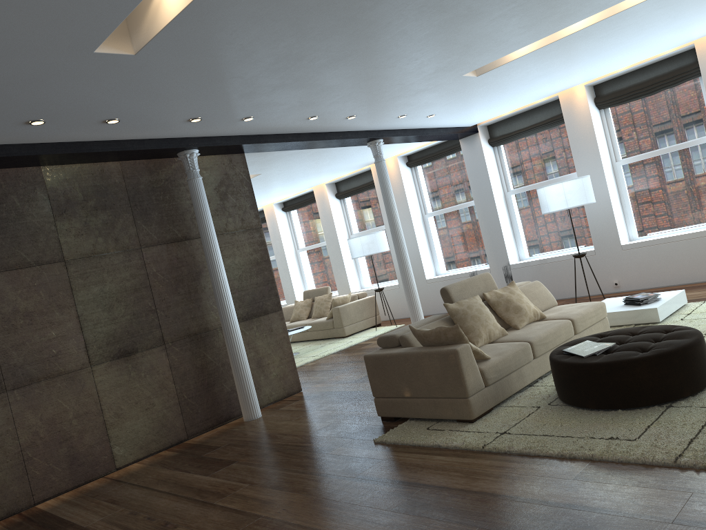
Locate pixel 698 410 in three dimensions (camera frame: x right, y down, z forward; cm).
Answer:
(211, 89, 374)

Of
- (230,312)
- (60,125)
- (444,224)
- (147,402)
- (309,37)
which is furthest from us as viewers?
(444,224)

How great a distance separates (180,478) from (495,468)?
2.67m

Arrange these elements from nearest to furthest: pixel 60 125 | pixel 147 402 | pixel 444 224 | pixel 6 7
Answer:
pixel 6 7 → pixel 60 125 → pixel 147 402 → pixel 444 224

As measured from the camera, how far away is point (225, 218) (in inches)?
272

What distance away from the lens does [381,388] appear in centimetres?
510

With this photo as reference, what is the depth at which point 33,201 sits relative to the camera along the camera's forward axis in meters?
5.54

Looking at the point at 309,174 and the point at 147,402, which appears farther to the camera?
the point at 309,174

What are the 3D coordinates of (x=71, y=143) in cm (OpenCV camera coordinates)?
(-250, -108, 543)

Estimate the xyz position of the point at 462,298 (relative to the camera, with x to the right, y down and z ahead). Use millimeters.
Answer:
(1034, 316, 5787)

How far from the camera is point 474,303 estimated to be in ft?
18.4

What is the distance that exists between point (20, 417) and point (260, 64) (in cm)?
357

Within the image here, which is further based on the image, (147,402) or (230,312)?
(230,312)

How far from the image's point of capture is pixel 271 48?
14.3ft

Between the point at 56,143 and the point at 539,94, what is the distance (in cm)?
625

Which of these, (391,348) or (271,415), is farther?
(271,415)

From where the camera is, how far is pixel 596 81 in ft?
28.2

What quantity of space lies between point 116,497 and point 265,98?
359 centimetres

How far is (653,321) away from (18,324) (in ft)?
19.9

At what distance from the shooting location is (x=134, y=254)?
612 cm

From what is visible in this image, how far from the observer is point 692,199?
8.26 metres

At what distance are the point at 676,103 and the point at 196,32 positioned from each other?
697 cm

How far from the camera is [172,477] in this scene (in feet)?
16.6
